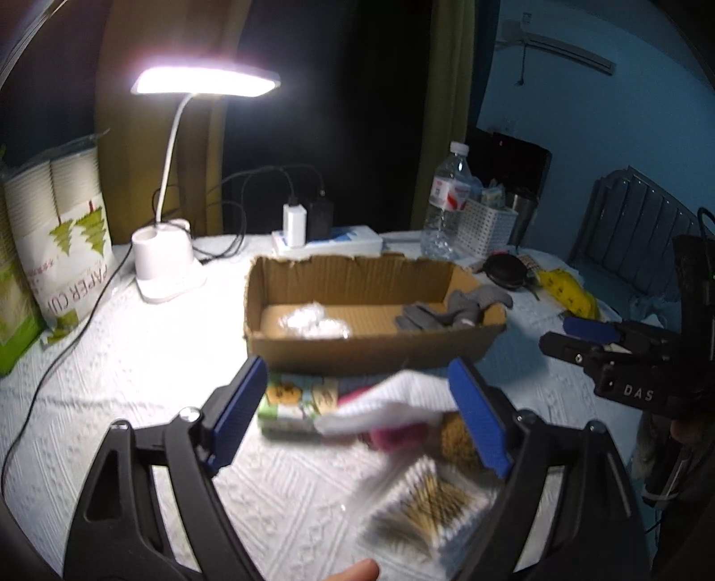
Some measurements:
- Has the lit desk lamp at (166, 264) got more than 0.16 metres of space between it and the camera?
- Yes
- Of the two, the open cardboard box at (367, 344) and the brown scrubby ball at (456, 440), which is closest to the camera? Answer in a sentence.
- Out of the open cardboard box at (367, 344) and the brown scrubby ball at (456, 440), closest to the camera is the brown scrubby ball.
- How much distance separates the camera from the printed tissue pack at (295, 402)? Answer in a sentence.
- From where the picture was taken, the printed tissue pack at (295, 402) is about 0.20 metres away.
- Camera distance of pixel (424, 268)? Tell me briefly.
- Along the camera's viewing axis, pixel (424, 268) is 0.35 metres out.
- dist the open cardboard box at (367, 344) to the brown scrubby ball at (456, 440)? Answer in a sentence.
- The distance from the open cardboard box at (367, 344) to the brown scrubby ball at (456, 440) is 0.11 metres.
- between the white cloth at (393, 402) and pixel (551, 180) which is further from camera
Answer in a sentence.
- Given the white cloth at (393, 402) and pixel (551, 180), the farther one from the lens is pixel (551, 180).
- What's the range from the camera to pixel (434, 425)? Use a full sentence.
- The distance between the camera and pixel (434, 425) comes out to 0.19 metres.
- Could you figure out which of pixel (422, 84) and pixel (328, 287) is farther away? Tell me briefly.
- For pixel (422, 84) versus pixel (328, 287), the deeper object is pixel (422, 84).
